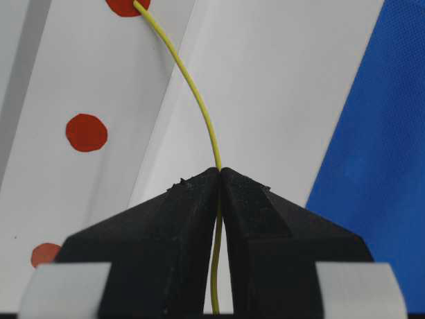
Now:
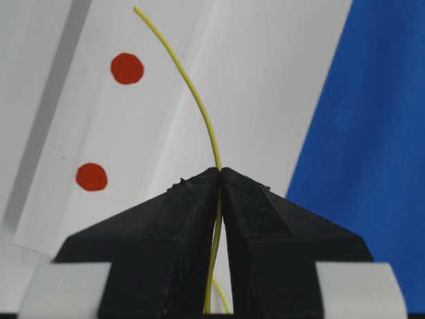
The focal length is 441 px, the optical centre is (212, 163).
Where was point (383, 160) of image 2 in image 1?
[403, 211]
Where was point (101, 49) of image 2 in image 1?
[52, 110]
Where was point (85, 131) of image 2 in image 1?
[39, 208]
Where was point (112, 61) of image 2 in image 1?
[68, 124]
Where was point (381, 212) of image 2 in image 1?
[397, 269]
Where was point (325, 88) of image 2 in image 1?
[337, 132]
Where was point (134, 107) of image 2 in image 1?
[98, 178]
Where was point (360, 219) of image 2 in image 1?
hidden
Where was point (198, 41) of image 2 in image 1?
[178, 86]
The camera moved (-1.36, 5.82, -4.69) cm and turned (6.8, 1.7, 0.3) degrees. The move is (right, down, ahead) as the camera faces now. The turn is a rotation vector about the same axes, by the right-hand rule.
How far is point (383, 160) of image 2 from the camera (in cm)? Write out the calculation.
Match in image 1: (403, 211)
Lens distortion: small
Without the rotation = (403, 211) rotated by (-6.8, -1.7, -0.3) degrees = (392, 263)
Shift in y = 263 − 160 = 103 px
Pixels from centre = 263 − 163 = 100 px
Depth = (focal length × move down − pixels from centre × move ahead) / shift = (441 × 5.82 − 100 × (-4.69)) / 103 = (2566.62 − (-469)) / 103 = 3035.62 / 103 = 29.5 cm
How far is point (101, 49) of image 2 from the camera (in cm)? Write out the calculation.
Match in image 1: (52, 110)
Lens distortion: small
Without the rotation = (52, 110) rotated by (-6.8, -1.7, -0.3) degrees = (38, 163)
Shift in y = 163 − 49 = 114 px
Pixels from centre = 163 − 163 = 0 px
Depth = (focal length × move down − pixels from centre × move ahead) / shift = (441 × 5.82 − 0 × (-4.69)) / 114 = (2566.62 − 0) / 114 = 2566.62 / 114 = 22.5 cm
